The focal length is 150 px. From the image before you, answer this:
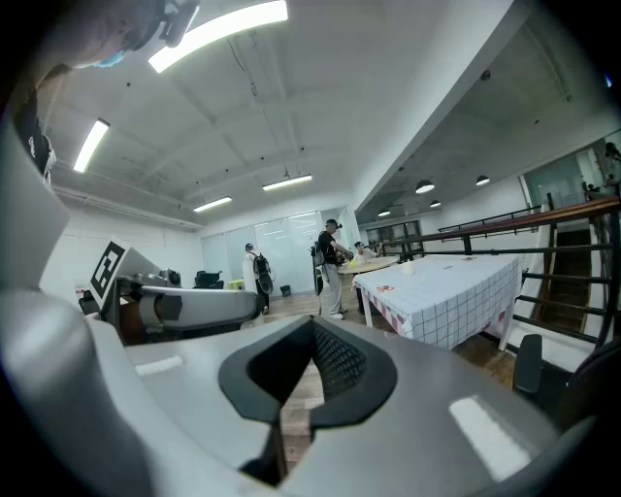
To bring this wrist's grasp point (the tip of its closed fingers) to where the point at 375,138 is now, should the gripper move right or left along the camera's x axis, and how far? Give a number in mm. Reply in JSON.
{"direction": "right", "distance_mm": 1103}

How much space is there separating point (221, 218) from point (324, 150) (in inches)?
155.15

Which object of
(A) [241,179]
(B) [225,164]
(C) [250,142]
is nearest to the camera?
(C) [250,142]

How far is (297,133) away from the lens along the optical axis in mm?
2808

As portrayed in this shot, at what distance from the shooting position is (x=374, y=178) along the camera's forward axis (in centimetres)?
267.0

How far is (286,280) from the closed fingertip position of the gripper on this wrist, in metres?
4.411

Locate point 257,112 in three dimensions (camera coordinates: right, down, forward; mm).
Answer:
(-1009, -2427, 2048)

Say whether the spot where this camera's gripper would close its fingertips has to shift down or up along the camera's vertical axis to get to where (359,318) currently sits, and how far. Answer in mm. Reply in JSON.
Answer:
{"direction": "down", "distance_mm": 1044}

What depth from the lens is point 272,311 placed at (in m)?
3.208

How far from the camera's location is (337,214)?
4.511 metres

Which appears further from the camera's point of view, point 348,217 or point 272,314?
point 348,217

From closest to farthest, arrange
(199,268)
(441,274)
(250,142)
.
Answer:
1. (441,274)
2. (250,142)
3. (199,268)

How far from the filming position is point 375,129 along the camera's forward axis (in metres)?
2.028

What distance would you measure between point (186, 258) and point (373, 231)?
23.446 ft

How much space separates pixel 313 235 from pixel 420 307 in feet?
12.998

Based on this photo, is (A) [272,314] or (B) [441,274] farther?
(A) [272,314]

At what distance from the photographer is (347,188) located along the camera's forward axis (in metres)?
4.388

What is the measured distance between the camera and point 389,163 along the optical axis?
6.521ft

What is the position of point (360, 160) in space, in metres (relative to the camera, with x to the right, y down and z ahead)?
(1.117, -1.963, 3.072)

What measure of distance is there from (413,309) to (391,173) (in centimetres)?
245.4

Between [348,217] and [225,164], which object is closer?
[225,164]

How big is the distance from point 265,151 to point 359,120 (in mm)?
2273

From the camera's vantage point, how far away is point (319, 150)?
3.411m

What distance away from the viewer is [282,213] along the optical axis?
4.456 meters

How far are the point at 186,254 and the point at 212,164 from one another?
2.955 meters

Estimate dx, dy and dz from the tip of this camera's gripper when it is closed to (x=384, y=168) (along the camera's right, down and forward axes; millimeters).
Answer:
(1226, -1342, 2071)

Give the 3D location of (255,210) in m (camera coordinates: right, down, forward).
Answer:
(-1.843, -1.111, 4.500)
